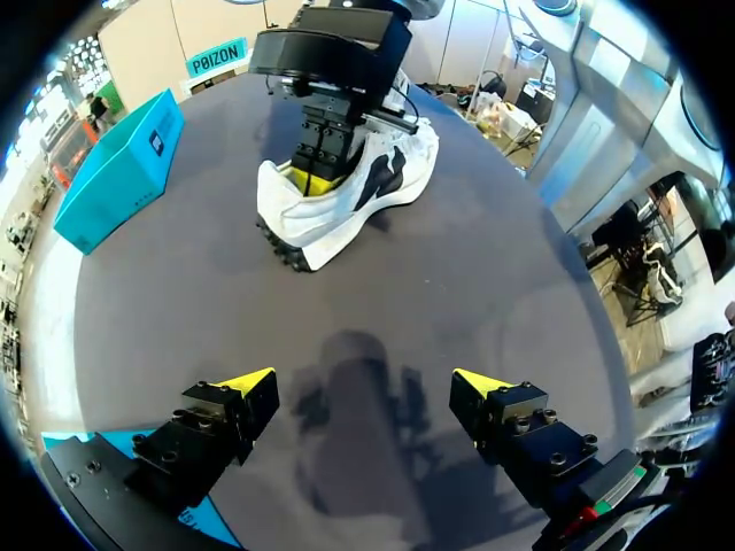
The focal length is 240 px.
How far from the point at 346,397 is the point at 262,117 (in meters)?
0.553

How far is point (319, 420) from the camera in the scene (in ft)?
0.680

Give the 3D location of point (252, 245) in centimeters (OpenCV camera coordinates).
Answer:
(-14.3, -4.6, 28.1)

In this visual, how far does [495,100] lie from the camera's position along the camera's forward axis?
1539 millimetres

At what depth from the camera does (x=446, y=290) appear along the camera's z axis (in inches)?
10.36

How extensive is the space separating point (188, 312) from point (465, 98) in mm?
2749

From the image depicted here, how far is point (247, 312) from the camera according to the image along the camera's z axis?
247 millimetres

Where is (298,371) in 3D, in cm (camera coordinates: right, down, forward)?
(-6.8, 9.0, 22.6)

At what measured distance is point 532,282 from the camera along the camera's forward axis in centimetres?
27.1

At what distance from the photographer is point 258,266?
269mm

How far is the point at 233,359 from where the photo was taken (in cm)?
22.6

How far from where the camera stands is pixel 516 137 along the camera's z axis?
5.212 feet

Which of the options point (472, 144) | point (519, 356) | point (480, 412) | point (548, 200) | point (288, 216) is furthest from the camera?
point (548, 200)

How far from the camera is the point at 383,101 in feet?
0.482

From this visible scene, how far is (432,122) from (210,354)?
0.541m

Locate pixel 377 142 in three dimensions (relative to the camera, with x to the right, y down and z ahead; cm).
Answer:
(1.2, -13.5, 20.9)

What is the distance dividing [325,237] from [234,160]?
0.277 m

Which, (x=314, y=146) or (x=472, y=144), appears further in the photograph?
(x=472, y=144)

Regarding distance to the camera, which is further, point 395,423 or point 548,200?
point 548,200

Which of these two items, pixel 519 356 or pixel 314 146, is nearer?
pixel 314 146

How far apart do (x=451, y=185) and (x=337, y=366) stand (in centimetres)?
29.6

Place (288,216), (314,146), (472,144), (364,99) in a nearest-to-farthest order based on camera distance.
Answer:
(364,99) < (314,146) < (288,216) < (472,144)

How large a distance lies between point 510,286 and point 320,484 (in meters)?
0.316
